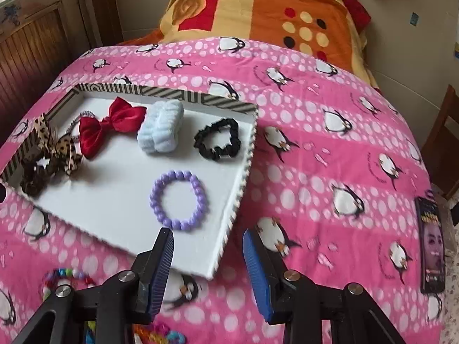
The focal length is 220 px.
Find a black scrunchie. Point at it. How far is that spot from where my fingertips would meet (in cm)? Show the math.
Where the fingertips would meet: at (206, 239), depth ≈ 12.9 cm
Black scrunchie: at (231, 149), depth ≈ 26.0 cm
Forward = object depth - fingertip depth = 26.0 - 12.9 = 13.1 cm
Right of the fingertips ≈ 3.1 cm
Down from the fingertips ≈ -7.2 cm
Total distance = √(forward² + right² + down²) = √(13.1² + 3.1² + (-7.2)²) = 15.3 cm
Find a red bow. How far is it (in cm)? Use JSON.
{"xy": [125, 119], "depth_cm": 28.1}
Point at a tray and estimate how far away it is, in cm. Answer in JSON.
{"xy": [105, 199], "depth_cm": 23.9}
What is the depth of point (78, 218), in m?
0.224
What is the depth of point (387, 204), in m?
0.226
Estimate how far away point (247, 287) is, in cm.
18.7
